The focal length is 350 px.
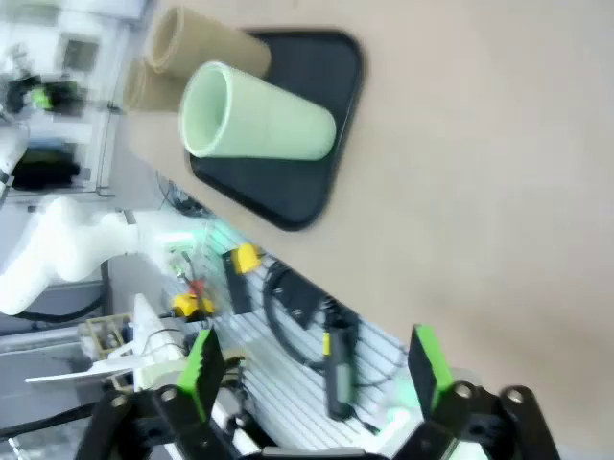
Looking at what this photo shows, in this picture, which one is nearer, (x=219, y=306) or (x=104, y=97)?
(x=219, y=306)

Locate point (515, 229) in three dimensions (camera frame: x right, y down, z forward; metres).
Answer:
(0.179, -0.009, 0.271)

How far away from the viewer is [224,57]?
402 millimetres

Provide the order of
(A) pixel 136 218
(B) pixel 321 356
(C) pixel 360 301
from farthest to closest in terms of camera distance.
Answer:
(A) pixel 136 218
(B) pixel 321 356
(C) pixel 360 301

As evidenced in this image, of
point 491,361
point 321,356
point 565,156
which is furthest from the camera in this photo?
point 321,356

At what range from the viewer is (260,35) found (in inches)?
18.07

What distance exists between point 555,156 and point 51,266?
91.4 cm

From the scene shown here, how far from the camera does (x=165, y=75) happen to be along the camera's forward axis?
424 millimetres

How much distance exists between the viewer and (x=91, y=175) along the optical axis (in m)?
3.375

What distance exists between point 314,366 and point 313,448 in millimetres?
212

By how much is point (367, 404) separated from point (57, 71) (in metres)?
4.003

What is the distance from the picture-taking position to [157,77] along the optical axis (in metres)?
0.418

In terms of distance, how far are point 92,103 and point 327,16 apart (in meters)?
3.821

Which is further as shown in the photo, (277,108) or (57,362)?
(57,362)

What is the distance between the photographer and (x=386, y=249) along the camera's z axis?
364mm

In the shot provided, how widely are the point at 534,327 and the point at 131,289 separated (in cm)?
380.0

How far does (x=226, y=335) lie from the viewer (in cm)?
85.7

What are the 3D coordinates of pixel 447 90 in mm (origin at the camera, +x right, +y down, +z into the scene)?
(133, -146, 302)

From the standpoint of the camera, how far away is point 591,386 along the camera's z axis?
0.711 feet

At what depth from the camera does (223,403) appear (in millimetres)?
822

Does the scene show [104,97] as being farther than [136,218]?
Yes

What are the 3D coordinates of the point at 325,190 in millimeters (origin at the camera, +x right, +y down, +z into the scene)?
(16, -58, 402)

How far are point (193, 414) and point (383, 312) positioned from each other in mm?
309
